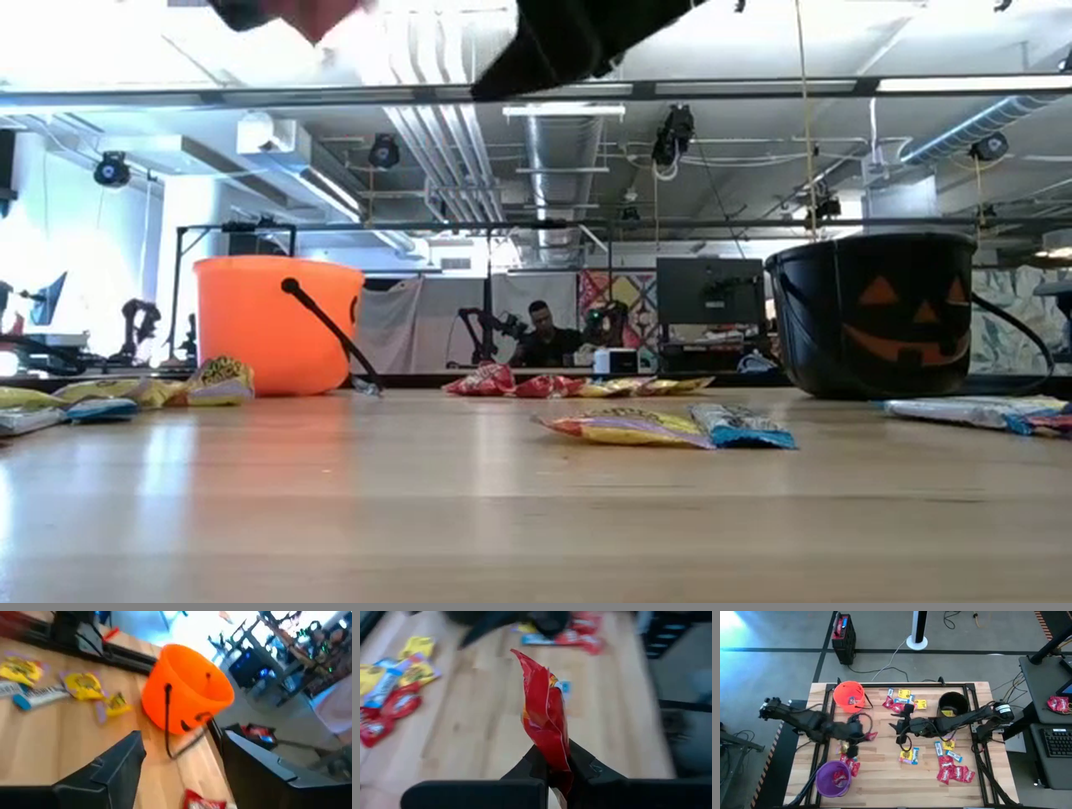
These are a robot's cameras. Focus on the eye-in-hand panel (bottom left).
> Camera-wise, the point at (311, 654) or the round orange plastic pail @ (186, 687), which is closer?
It looks like the round orange plastic pail @ (186, 687) is nearer.
> For the point at (341, 648) and the point at (3, 638), whose distance to the camera is larger?
Probably the point at (341, 648).
> Which of the point at (274, 779) or the point at (232, 642) is the shorter distance from the camera?
Going with the point at (274, 779).
> Tell me how far it is between the round orange plastic pail @ (186, 687) and the point at (232, 642).
roughly 13.7 feet
> What is the distance between the camera and the point at (265, 718)?
10.1 feet from the camera.
> Does the gap between the lens and the point at (145, 631) exceed 4 feet? Reply YES or NO.
YES
> how far is it the point at (3, 638) to the point at (265, 718)
Just about 10.3 feet.
